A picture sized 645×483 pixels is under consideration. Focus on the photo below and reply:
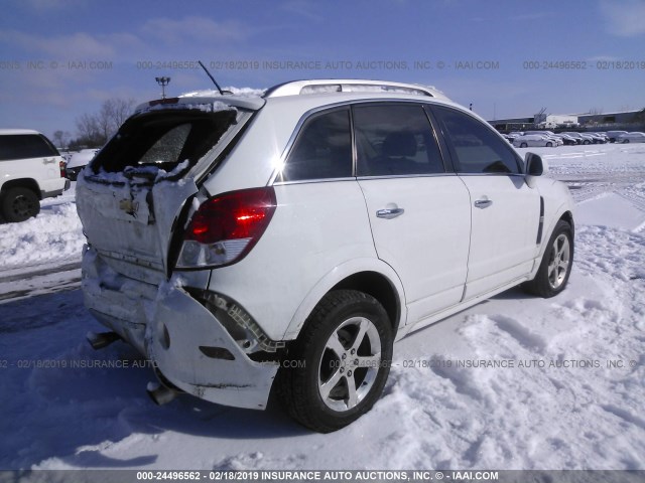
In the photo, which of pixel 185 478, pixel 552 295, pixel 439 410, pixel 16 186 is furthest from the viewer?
pixel 16 186

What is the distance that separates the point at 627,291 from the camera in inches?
189

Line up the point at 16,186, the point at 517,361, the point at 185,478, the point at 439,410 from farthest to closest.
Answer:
the point at 16,186
the point at 517,361
the point at 439,410
the point at 185,478

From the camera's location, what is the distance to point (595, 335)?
3797 millimetres

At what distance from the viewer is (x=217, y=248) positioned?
87.8 inches

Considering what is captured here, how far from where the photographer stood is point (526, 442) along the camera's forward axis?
99.2 inches

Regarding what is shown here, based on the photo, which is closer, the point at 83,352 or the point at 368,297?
the point at 368,297

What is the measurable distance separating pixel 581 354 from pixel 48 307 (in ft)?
15.6

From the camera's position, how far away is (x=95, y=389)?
308cm

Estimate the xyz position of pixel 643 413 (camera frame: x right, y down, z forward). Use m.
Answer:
(1.87, 1.00, 2.77)

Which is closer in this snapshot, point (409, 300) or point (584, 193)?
point (409, 300)

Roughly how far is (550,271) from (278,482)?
3.54 m

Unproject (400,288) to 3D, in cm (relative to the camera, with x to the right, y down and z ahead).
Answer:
(48, 29, 296)

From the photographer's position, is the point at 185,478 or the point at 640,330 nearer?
the point at 185,478

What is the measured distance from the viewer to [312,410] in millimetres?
2512

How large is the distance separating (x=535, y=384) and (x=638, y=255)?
4.14m

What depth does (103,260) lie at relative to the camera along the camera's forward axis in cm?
292

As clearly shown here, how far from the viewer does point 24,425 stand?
272cm

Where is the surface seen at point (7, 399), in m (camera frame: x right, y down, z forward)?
(-1.97, 0.99, 2.97)

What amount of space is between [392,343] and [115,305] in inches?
65.0

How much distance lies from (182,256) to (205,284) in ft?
0.59

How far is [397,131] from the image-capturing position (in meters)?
3.17

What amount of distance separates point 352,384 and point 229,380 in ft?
2.47
